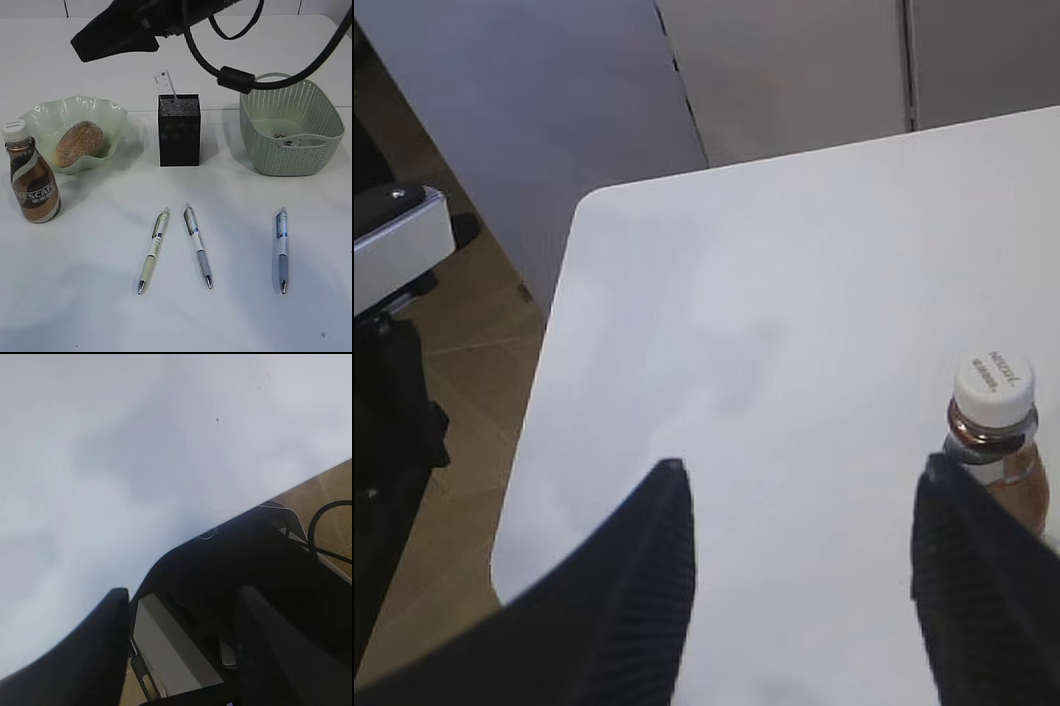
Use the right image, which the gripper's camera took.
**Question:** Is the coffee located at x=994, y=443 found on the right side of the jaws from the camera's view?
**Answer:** yep

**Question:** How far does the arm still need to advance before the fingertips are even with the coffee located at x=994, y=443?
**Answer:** 155 millimeters along the approach axis.

